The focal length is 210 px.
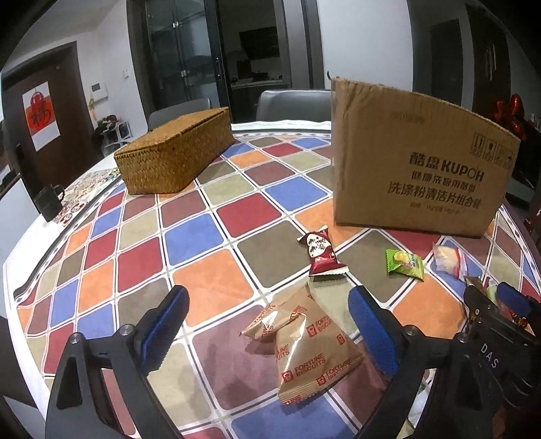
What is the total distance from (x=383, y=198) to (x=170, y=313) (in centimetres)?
20.2

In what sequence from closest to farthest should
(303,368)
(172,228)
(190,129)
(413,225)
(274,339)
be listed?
1. (303,368)
2. (274,339)
3. (413,225)
4. (172,228)
5. (190,129)

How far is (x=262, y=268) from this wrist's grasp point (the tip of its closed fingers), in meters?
0.06

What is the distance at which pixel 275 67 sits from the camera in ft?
8.78

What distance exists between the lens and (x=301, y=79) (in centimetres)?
116.4

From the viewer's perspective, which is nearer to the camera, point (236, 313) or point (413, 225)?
point (236, 313)

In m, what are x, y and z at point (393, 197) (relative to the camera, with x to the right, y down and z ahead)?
(0.125, -0.033, 0.180)

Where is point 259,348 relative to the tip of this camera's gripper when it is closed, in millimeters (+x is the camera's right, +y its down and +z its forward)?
(-6, 53, 7)

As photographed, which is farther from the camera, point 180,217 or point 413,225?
point 180,217

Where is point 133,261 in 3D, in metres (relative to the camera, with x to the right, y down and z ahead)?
(-0.166, 0.039, 0.216)

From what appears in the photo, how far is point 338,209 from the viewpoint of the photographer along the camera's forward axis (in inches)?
8.21

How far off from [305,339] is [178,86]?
1.96 metres

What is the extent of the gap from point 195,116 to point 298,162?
0.26 metres

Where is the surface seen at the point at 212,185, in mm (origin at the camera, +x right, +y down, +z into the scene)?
(-90, -73, 326)

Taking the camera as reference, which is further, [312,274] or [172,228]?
[172,228]

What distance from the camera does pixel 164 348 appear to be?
0.238 feet

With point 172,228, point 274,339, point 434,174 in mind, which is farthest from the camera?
point 172,228

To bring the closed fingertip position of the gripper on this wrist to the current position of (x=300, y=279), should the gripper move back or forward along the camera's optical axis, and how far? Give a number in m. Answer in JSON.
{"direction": "forward", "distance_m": 0.049}

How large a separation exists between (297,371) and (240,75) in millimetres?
4068

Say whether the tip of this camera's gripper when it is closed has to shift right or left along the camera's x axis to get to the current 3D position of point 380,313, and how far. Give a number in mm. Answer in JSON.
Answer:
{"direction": "right", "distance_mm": 51}

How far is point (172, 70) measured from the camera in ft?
4.07

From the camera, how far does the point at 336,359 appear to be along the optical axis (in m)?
0.10

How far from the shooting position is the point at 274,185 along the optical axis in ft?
0.99

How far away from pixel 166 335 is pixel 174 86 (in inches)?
77.27

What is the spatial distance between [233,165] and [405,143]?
300 millimetres

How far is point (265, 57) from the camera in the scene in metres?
2.62

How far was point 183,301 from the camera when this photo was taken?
0.10m
